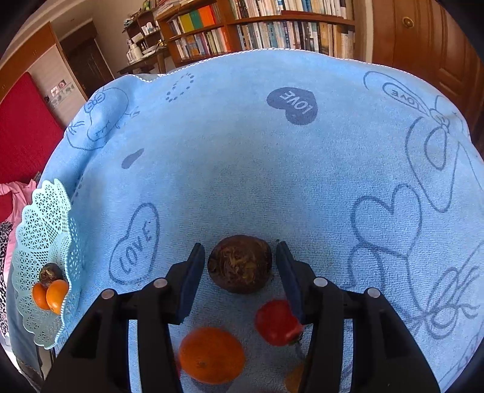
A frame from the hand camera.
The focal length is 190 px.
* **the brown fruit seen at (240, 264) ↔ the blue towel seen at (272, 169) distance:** 8.6 cm.
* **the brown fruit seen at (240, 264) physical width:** 4.1 cm.
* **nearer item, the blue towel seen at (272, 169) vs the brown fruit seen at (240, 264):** The brown fruit.
